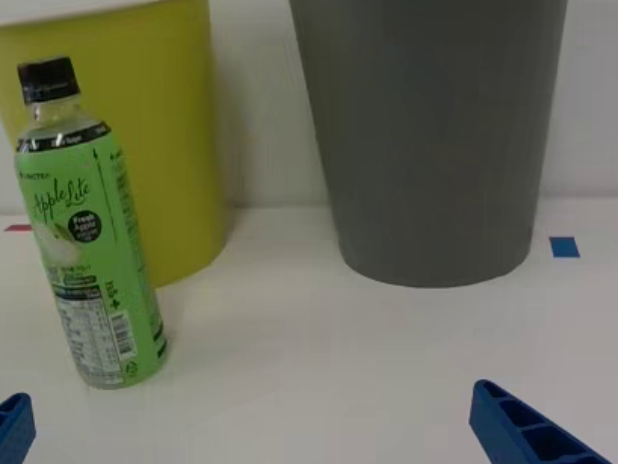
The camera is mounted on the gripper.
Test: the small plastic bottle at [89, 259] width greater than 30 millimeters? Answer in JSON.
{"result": true}
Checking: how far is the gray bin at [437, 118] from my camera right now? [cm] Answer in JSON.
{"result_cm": 38.9}
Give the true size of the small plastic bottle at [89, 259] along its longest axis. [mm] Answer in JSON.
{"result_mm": 202}
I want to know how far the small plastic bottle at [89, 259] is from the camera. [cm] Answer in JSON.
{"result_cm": 34.5}
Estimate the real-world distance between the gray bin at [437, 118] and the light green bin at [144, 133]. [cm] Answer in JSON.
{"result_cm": 21.4}
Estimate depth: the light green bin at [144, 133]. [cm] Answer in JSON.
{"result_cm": 45.2}
